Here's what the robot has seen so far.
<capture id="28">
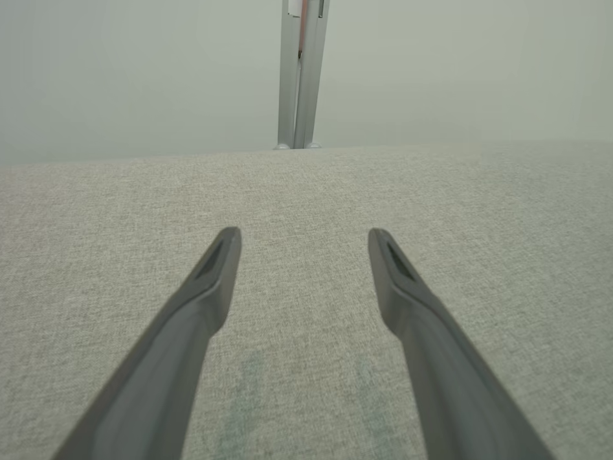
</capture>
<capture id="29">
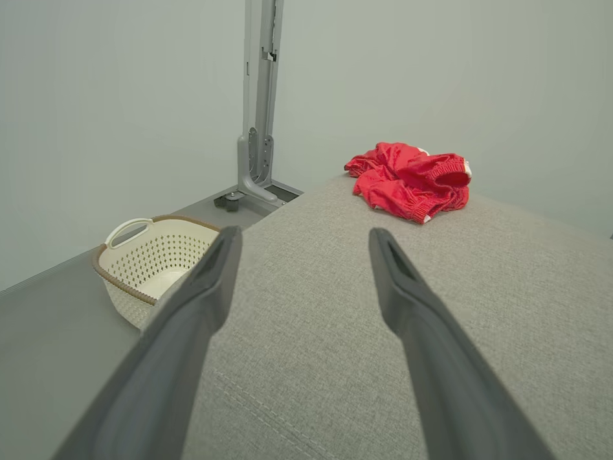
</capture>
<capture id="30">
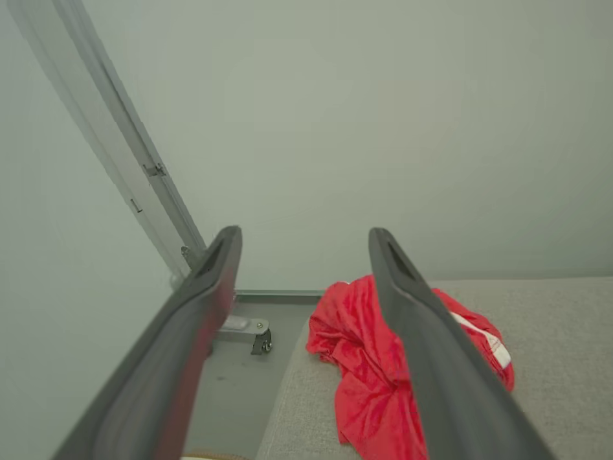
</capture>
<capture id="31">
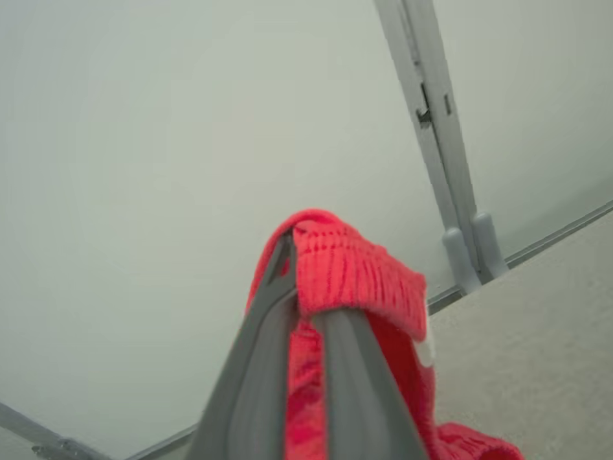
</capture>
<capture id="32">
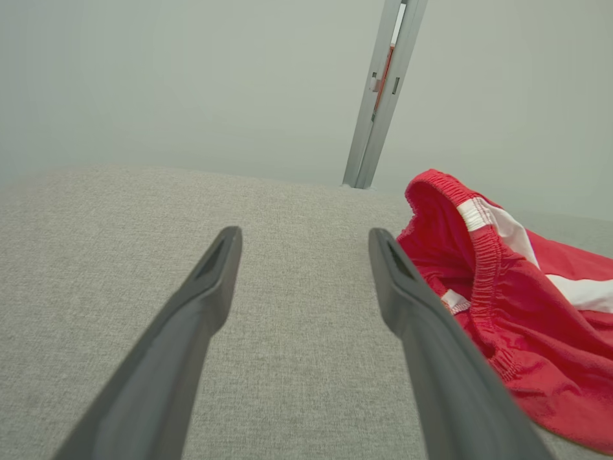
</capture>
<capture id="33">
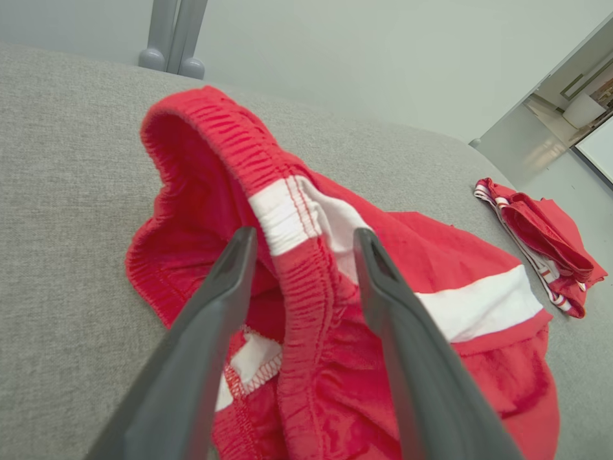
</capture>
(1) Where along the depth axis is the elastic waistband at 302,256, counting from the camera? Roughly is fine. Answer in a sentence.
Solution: It's about 4 inches away.
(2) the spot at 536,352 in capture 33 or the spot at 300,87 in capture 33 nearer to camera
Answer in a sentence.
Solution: The spot at 536,352 in capture 33 is in front.
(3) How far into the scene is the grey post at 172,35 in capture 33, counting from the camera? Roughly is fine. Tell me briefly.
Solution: About 19 inches.
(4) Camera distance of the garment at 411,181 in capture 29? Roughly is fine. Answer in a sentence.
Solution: I'd estimate 18 inches.
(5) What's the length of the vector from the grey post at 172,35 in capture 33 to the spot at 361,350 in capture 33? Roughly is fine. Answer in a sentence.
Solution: My estimate is 22 inches.
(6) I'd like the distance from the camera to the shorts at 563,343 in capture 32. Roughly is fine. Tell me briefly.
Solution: Close to 9 inches.
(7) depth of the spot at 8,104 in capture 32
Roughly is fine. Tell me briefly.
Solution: Looks like 25 inches.
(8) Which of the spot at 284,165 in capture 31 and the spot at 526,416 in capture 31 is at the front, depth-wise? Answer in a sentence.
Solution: The spot at 526,416 in capture 31 is in front.
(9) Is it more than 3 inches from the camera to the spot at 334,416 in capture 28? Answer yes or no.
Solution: Yes.
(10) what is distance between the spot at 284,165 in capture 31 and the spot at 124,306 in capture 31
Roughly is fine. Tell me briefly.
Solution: Roughly 16 inches in a straight line.
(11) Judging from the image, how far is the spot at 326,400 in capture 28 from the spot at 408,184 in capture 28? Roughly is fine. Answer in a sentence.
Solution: I get 8 inches.
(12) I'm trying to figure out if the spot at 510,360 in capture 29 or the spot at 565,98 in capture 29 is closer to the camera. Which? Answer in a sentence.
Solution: The closer one is the spot at 510,360 in capture 29.
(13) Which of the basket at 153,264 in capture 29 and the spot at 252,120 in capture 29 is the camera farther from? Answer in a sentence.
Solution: It's the spot at 252,120 in capture 29.
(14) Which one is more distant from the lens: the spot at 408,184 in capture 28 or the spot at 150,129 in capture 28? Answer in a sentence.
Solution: The spot at 150,129 in capture 28, it's more distant.
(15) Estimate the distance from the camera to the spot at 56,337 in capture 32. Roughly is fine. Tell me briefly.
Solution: Maybe 8 inches.
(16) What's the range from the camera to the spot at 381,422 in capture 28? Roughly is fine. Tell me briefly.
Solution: 5 inches.
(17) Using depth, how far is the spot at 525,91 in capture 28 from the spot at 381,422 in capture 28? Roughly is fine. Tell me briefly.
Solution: Close to 34 inches.
